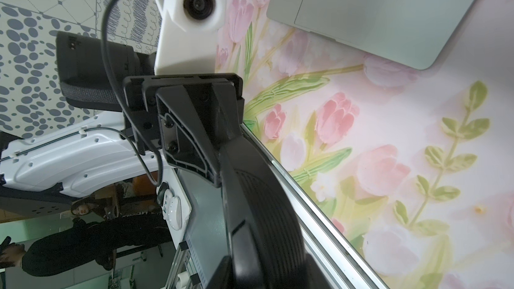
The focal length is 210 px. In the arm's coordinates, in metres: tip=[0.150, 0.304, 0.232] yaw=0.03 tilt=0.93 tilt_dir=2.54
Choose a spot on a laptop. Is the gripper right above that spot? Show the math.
Laptop: at (394, 12)
Where the gripper would land: (404, 198)
Offset right in the image ≈ -0.004 m
Offset up in the image ≈ 0.207 m
Image right, in the arm's axes = (cos(yaw), sin(yaw)) = (cos(0.03), sin(0.03)) = (1.000, 0.030)
Image up, in the arm's axes = (-sin(yaw), cos(yaw)) = (-0.030, 1.000)
Move = offset right · image right + offset up · image up = -0.004 · (1.000, 0.030) + 0.207 · (-0.030, 1.000) = (-0.010, 0.207) m
New position = tip + move = (0.150, 0.304) + (-0.010, 0.207) = (0.140, 0.511) m
Distance to move = √((-0.010)² + 0.207²) = 0.207 m
Lined up (within 0.02 m)? 0.207 ≥ 0.02, so no
